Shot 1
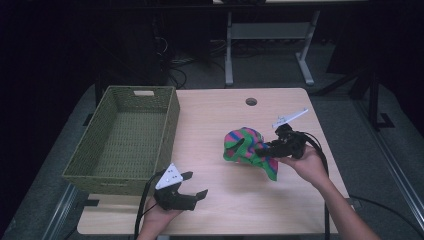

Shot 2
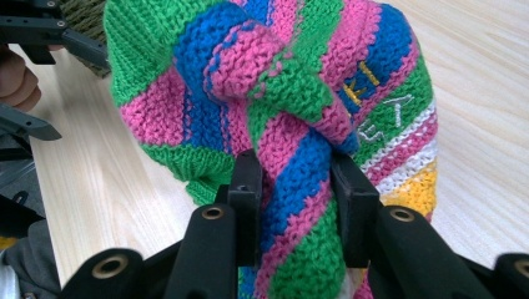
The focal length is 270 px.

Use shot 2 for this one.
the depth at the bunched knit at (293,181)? ~0.078 m
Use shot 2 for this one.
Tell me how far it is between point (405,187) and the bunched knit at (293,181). ~0.046 m
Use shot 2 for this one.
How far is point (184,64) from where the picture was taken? ~0.070 m
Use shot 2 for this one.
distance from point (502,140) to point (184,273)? ~0.236 m
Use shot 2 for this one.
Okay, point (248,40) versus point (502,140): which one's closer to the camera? Point (248,40)
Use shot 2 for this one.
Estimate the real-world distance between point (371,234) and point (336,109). ~0.035 m
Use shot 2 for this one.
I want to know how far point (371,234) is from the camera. ~0.070 m
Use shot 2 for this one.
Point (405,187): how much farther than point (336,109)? ~0.020 m
